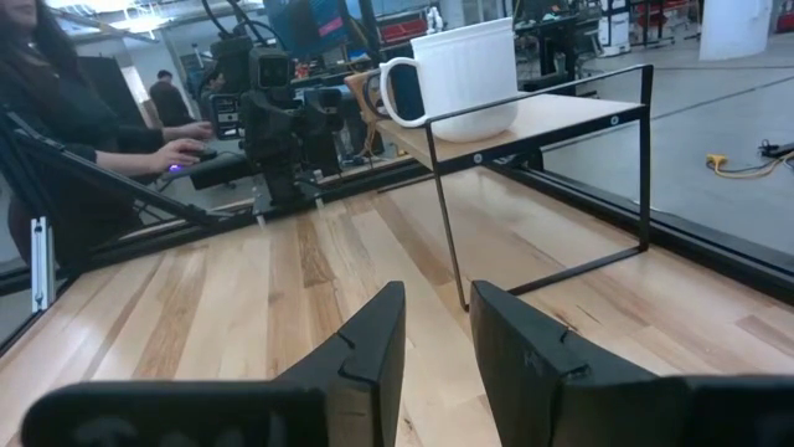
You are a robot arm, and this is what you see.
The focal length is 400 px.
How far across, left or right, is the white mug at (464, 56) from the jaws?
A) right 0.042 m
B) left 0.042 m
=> A) right 0.042 m
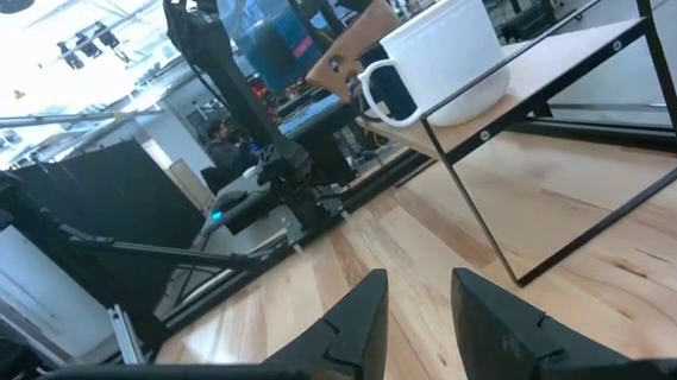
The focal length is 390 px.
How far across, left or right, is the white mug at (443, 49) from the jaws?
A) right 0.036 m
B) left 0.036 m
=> A) right 0.036 m
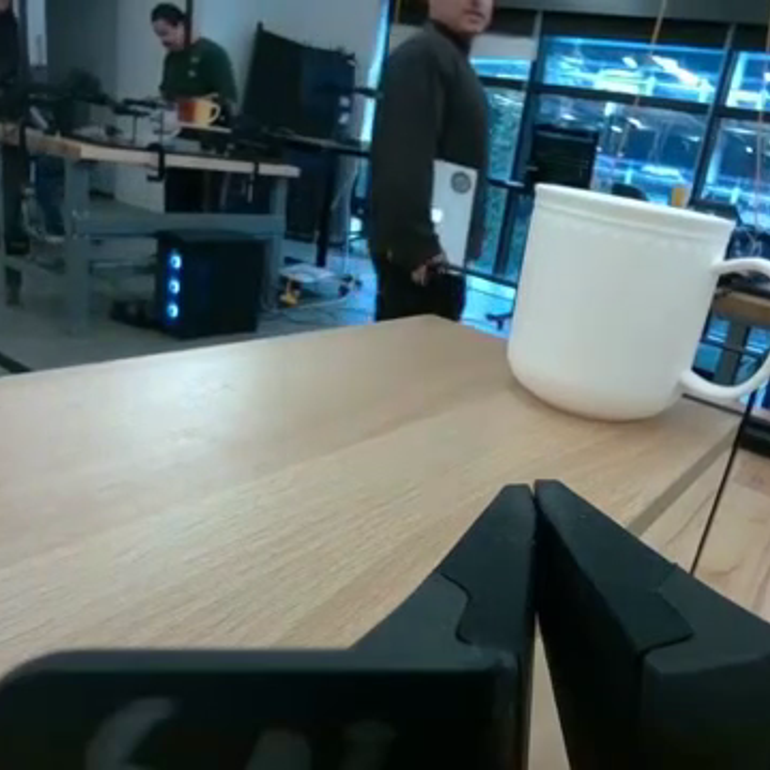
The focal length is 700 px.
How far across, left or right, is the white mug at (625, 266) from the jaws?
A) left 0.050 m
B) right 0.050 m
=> B) right 0.050 m
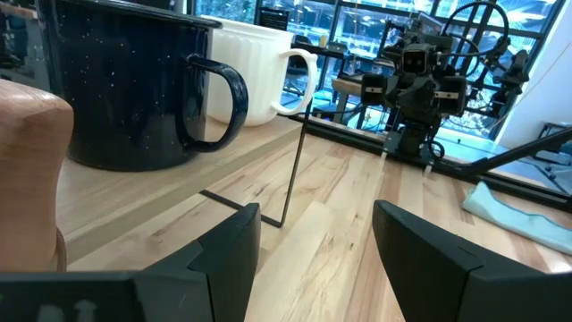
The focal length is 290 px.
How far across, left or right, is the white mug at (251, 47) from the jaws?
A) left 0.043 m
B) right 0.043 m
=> A) left 0.043 m
